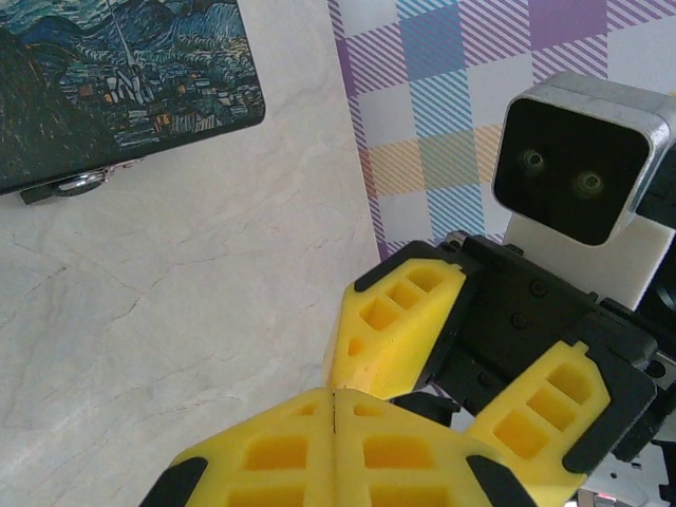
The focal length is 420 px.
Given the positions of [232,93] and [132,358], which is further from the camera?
[132,358]

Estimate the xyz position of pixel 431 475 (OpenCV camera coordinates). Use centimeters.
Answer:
(1.4, 3.1, 5.8)

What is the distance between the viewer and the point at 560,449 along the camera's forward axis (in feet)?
0.33

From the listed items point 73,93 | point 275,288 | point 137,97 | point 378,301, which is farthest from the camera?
point 275,288

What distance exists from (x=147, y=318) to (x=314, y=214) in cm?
26.3

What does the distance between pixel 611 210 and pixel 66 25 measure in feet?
0.70

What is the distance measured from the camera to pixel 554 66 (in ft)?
1.85

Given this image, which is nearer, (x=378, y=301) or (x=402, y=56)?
(x=378, y=301)

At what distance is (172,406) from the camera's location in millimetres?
312

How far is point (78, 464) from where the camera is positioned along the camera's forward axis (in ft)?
0.81

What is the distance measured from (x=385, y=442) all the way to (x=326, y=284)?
465 mm

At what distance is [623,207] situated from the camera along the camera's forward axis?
0.390ft

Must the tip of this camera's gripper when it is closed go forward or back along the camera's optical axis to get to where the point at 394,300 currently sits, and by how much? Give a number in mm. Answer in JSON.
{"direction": "forward", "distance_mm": 51}

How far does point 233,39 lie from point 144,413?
260mm

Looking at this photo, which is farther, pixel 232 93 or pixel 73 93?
pixel 232 93

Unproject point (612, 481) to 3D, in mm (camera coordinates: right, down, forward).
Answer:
(256, 207, 375)

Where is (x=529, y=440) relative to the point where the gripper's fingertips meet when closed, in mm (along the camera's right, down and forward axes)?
(50, 13, 13)

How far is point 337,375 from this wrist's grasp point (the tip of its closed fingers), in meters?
0.03

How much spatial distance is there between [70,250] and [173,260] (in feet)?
0.26

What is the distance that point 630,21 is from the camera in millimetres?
514

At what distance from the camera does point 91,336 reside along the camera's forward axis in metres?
0.26

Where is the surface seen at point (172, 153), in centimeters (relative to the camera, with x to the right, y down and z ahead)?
(-12.5, -7.9, 32.4)

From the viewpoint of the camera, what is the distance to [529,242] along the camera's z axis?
15.9 centimetres

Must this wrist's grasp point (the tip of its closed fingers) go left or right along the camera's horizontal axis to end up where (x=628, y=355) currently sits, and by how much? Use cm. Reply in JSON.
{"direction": "right", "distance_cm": 8.5}

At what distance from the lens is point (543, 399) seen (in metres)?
0.11

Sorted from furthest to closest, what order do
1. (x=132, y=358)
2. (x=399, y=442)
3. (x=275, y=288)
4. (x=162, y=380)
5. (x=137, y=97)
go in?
(x=275, y=288) > (x=162, y=380) > (x=132, y=358) > (x=137, y=97) > (x=399, y=442)

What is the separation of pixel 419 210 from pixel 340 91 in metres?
0.25
